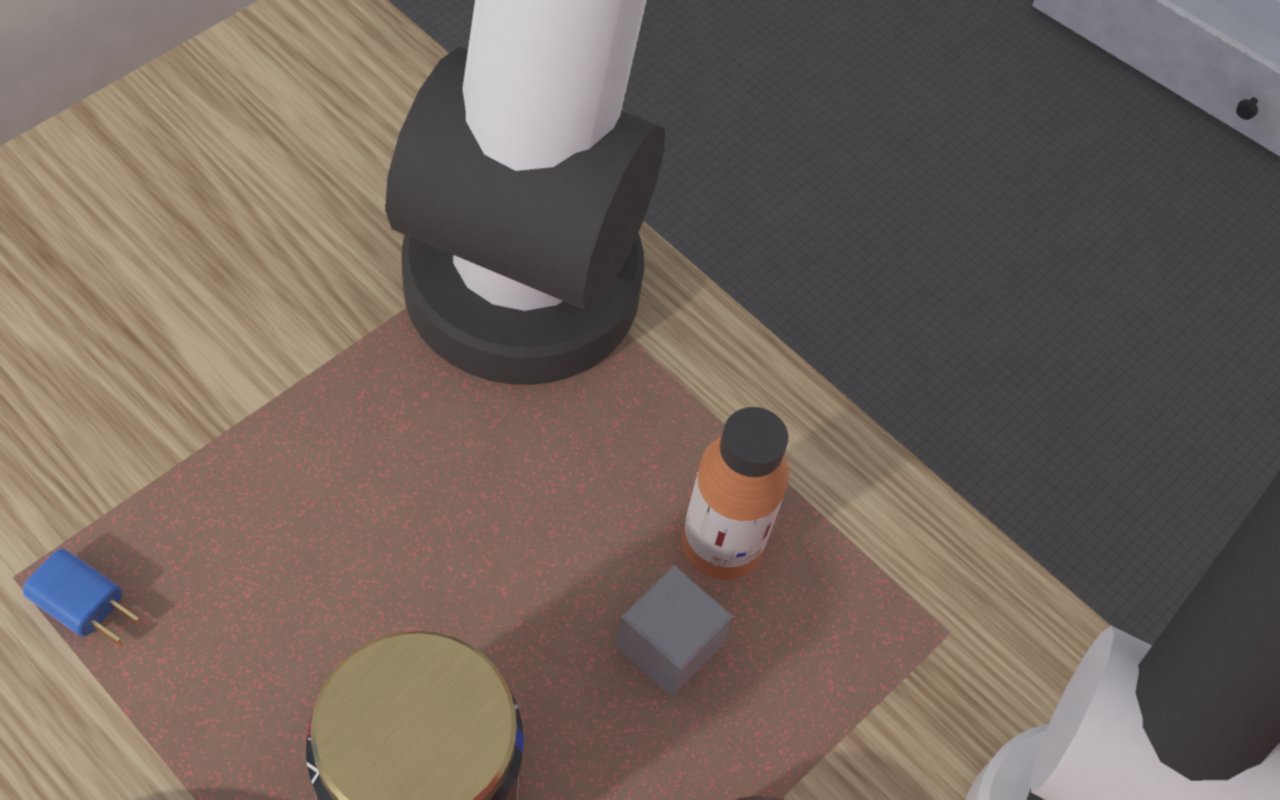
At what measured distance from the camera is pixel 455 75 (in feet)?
2.50

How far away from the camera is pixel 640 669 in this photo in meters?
0.77

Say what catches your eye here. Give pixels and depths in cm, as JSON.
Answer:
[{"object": "cube", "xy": [673, 630], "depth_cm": 73.8}]

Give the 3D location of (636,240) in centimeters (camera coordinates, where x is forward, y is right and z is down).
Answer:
(86.0, -0.2, -8.8)

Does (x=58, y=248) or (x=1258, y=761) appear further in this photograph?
(x=58, y=248)

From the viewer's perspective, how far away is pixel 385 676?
0.64 meters

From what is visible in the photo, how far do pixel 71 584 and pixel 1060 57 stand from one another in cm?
172.8

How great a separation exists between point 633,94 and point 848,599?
1.34 meters

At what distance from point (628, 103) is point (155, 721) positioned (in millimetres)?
1419

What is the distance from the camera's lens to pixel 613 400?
2.776 feet

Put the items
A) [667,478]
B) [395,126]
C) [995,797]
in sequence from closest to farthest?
[995,797], [667,478], [395,126]

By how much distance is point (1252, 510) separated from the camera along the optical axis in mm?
550

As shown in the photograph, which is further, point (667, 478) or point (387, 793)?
point (667, 478)

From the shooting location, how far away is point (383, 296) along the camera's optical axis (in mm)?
868

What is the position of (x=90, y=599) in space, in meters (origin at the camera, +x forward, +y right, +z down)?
(0.742, -0.260, 0.094)

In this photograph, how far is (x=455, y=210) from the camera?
761 mm

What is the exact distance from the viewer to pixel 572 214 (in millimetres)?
744

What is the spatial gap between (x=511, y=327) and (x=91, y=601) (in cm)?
24.7
